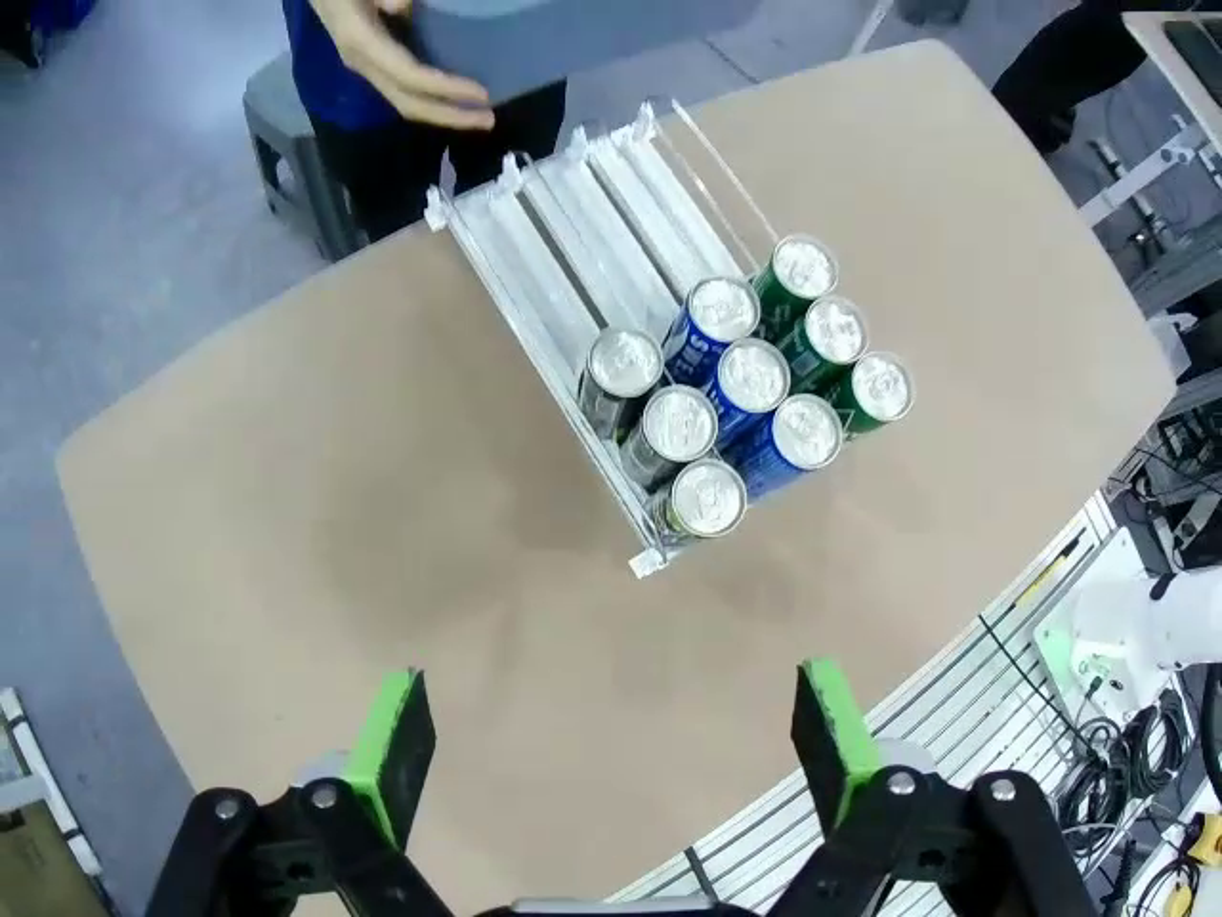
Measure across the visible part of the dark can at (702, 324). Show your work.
True size ≈ 3.9 cm
Opposite edges: (684, 308), (727, 347)
Size in the image = √((727 − 684)² + (347 − 308)²) = 58 px
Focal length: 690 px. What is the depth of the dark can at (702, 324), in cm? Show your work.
Distance = focal length × true size ÷ size in the image = 690 × 3.9 ÷ 58 = 46.4 cm
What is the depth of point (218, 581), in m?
0.510
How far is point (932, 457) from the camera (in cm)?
62.3
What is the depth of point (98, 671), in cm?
121.2
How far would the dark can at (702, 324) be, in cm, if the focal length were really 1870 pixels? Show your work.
Distance = focal length × true size ÷ size in the image = 1870 × 3.9 ÷ 58 = 125.7 cm
